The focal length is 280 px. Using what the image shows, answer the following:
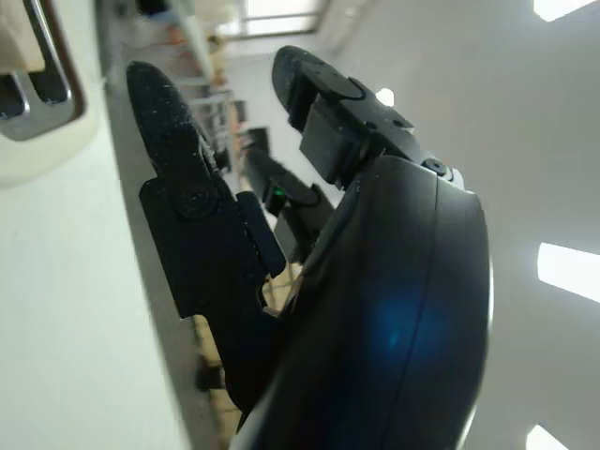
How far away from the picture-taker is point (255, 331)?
69 millimetres

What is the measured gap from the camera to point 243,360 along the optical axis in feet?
0.223

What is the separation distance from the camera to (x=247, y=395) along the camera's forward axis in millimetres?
66

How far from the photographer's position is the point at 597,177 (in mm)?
1479

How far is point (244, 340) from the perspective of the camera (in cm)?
6.9

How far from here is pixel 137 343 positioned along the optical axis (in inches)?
18.36

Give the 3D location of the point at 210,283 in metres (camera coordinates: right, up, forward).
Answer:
(-0.020, -0.016, 0.072)

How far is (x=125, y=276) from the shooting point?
46.1 centimetres

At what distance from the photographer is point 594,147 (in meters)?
1.482

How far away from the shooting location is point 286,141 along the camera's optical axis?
350.6cm
